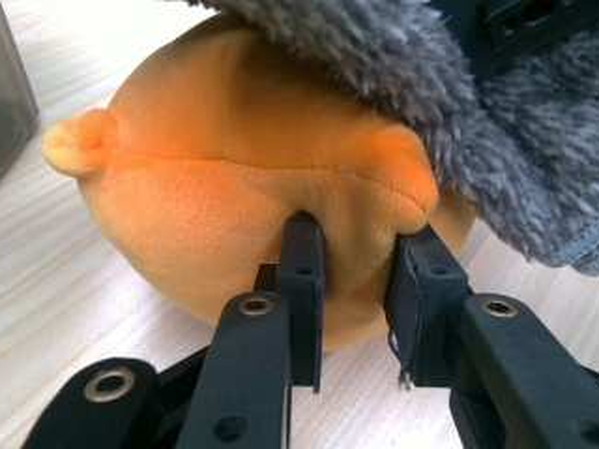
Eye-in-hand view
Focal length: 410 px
Is it the case that the orange plush toy at (x=240, y=225) lies farther from the camera than the point at (x=115, y=53)? Write 1 for yes and 0 for no. Answer: 0
Estimate the camera's range to the point at (x=334, y=49). Report lengths in inches. Answer: 3.3
Depth to the point at (x=399, y=242), please. Report lengths in inches. Answer: 3.4
At what distance from the camera does the point at (x=193, y=40) appear in inches? Answer: 3.8
Give me the depth of the point at (x=446, y=64). Report lengths in inches. Answer: 3.2
How far back from the lens is the point at (x=270, y=246) in inches? Answer: 3.9
Need depth of the point at (x=592, y=103) from the camera. Report lengths in inches. Answer: 3.6
